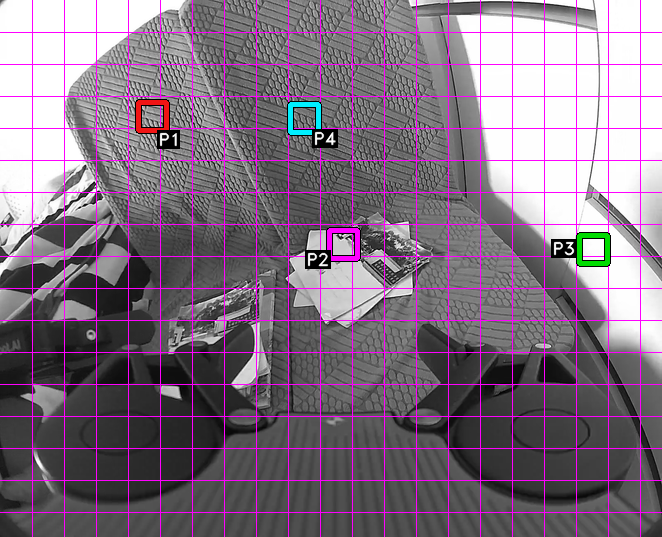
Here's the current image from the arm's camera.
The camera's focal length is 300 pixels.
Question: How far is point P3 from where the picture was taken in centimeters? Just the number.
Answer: 32.6

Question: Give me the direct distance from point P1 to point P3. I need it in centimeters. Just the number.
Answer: 76.0

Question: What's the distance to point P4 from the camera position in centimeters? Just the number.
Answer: 45.5

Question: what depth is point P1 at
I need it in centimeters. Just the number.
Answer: 44.4

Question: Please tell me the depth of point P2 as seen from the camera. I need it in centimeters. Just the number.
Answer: 54.8

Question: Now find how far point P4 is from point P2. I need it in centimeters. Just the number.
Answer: 22.9

